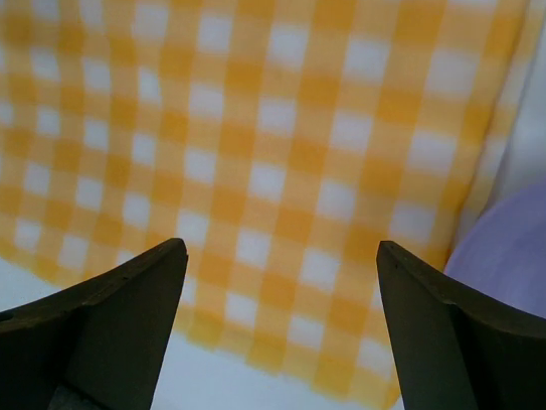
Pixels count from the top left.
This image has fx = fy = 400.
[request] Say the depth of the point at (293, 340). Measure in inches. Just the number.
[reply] 12.4
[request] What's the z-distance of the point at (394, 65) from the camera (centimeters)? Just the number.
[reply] 23.8
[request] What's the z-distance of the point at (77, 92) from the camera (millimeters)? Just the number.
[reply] 339
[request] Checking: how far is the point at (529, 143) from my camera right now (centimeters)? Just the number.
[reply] 22.2
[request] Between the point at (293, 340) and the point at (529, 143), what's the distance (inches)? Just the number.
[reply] 8.6
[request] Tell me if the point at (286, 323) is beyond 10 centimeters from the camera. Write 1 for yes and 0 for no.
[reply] 1
